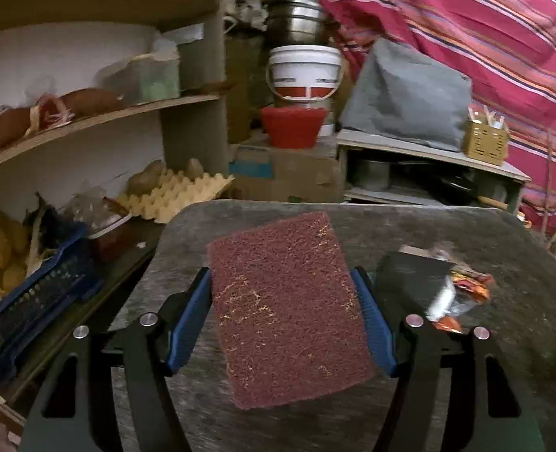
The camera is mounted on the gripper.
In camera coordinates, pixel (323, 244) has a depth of 4.3 inches.
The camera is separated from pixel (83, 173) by 19.7 inches.
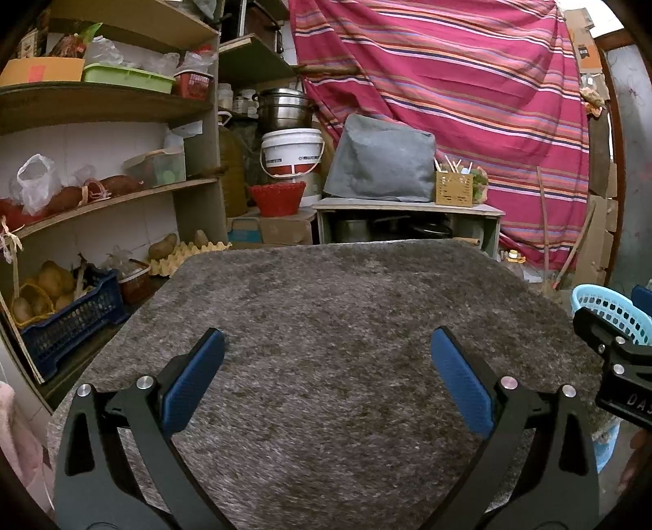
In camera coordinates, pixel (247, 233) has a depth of 36.1 inches.
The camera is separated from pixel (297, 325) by 12.7 inches.
